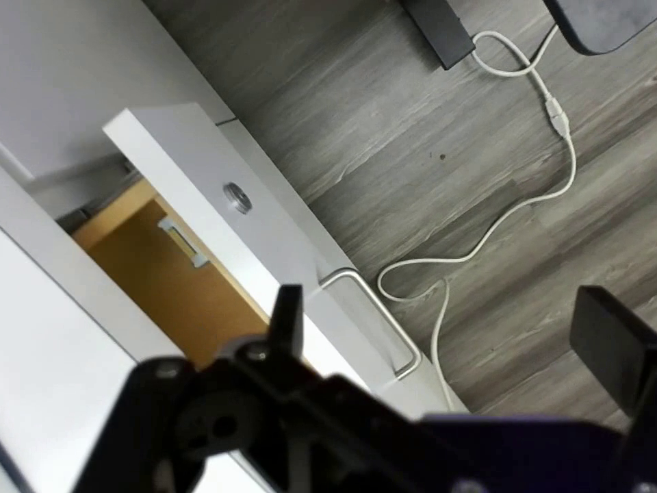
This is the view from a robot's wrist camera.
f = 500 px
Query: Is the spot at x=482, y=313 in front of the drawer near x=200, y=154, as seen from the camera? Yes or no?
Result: no
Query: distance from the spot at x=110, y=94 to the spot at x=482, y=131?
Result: Looks like 80.3 centimetres.
